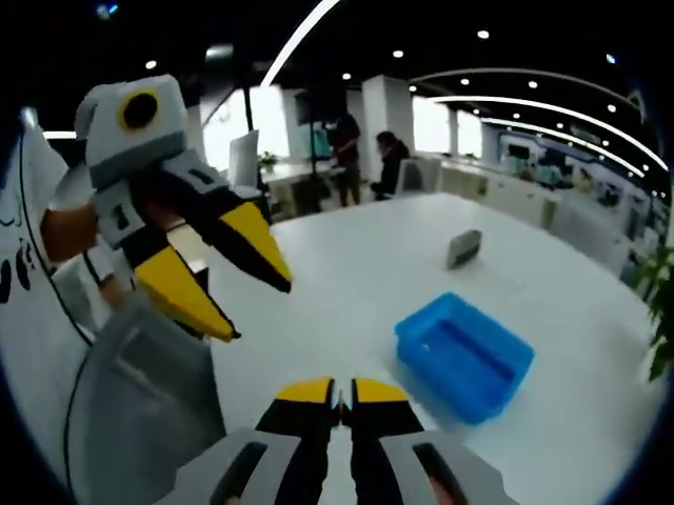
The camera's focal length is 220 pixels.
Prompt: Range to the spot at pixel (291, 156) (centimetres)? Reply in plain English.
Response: The distance between the lens and the spot at pixel (291, 156) is 385.3 centimetres.

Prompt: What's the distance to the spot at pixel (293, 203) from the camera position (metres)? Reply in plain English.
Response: Measured from the camera, the spot at pixel (293, 203) is 2.810 metres away.

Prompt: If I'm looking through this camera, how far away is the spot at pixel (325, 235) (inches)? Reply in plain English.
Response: The camera sees the spot at pixel (325, 235) at a depth of 25.6 inches.

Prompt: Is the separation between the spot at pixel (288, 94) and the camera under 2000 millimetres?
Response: No

